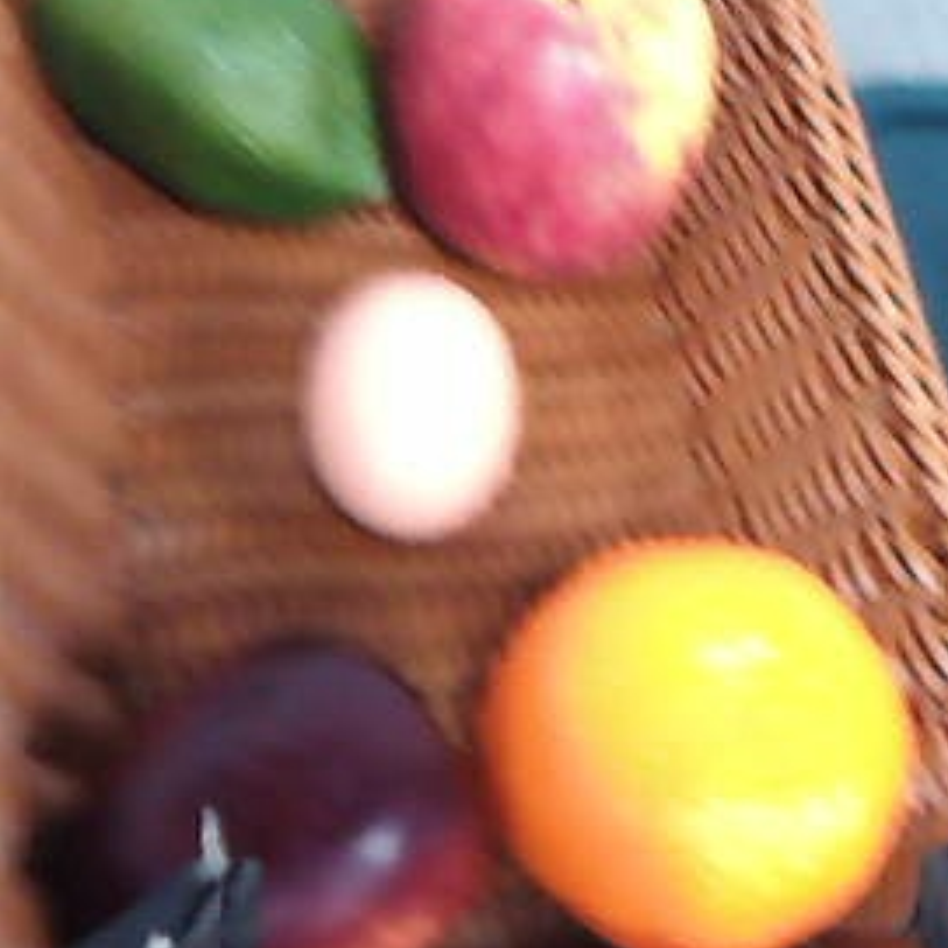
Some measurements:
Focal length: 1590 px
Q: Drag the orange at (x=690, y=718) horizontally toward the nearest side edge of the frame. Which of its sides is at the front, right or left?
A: Right.
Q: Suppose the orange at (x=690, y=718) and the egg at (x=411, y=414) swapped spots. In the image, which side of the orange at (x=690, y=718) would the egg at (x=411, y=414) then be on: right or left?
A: Right.
